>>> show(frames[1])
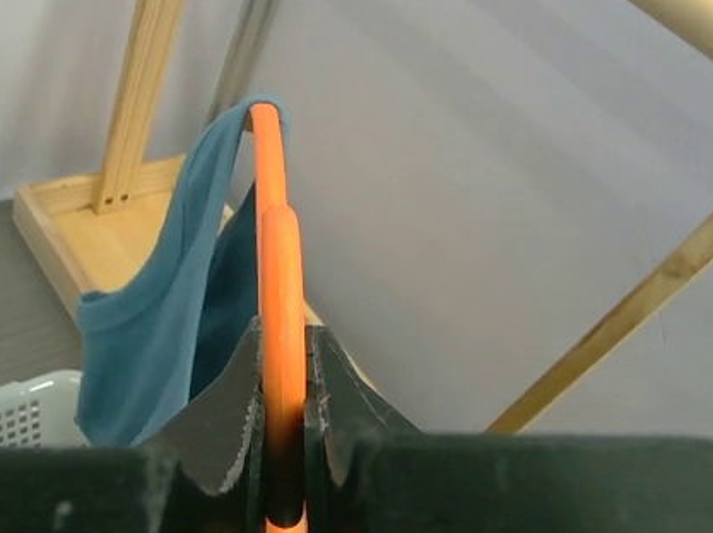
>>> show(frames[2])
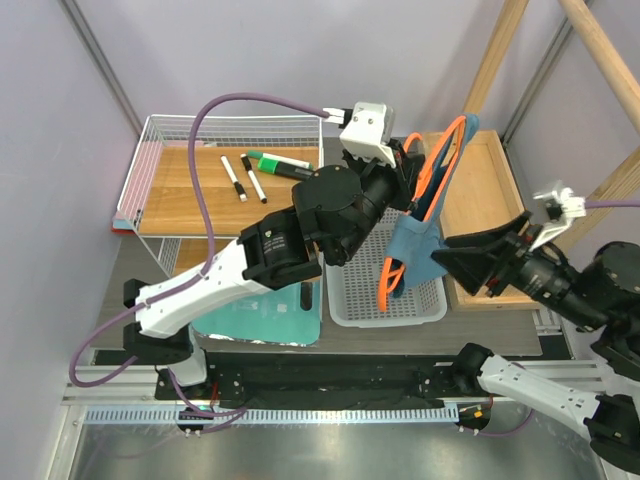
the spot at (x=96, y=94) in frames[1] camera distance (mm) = 798
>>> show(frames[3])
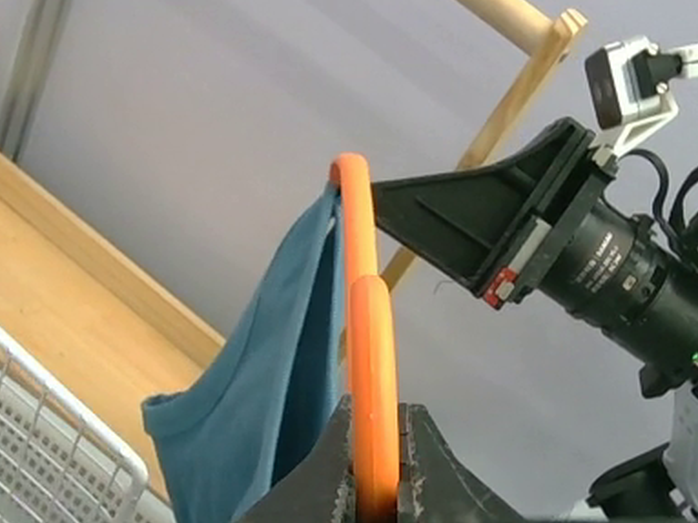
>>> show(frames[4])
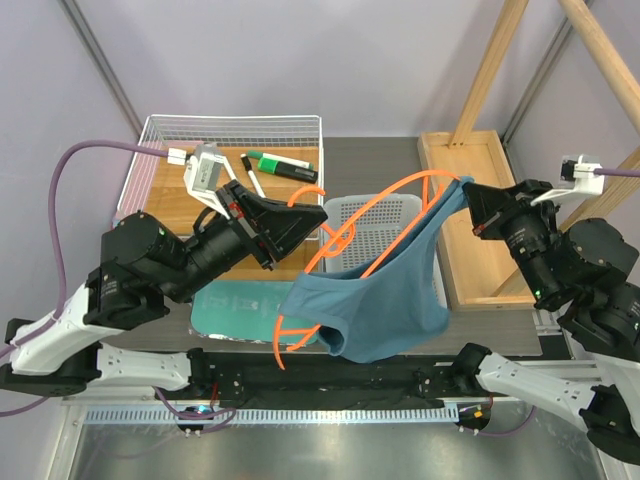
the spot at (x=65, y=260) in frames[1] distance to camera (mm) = 714
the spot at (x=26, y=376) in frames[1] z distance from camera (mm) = 661
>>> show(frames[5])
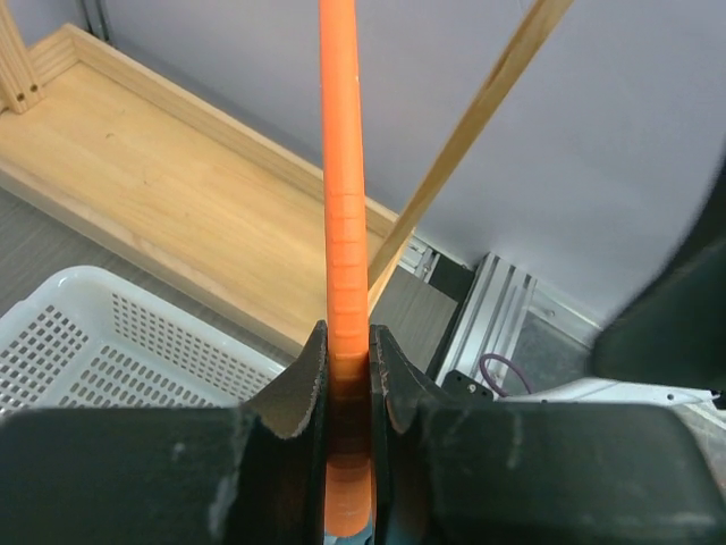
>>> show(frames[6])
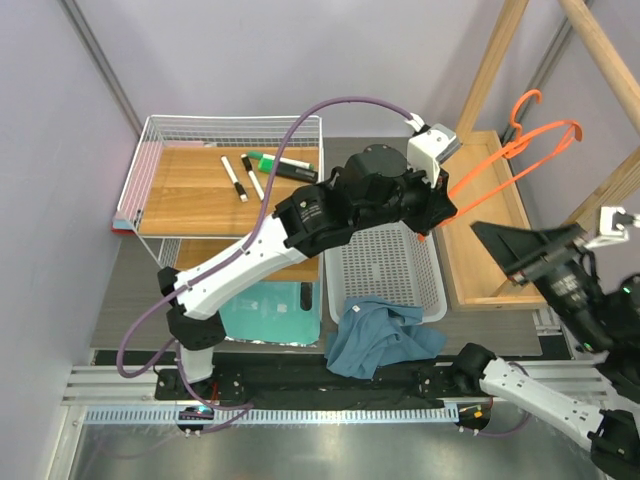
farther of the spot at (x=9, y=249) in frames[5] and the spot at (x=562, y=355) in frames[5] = spot at (x=562, y=355) in frames[5]
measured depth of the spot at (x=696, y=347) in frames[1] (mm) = 593
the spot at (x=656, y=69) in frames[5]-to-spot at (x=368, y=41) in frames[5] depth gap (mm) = 109
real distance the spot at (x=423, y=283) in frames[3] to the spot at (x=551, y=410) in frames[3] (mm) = 213
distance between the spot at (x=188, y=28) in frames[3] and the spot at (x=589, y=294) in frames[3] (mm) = 678
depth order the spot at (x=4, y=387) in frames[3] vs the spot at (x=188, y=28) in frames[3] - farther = spot at (x=188, y=28) in frames[3]
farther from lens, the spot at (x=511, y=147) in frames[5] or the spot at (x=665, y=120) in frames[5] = spot at (x=511, y=147) in frames[5]
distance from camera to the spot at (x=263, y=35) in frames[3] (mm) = 847
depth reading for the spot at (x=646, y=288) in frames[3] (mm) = 356
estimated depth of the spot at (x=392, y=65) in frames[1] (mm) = 742
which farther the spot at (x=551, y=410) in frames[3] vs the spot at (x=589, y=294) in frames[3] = spot at (x=551, y=410) in frames[3]
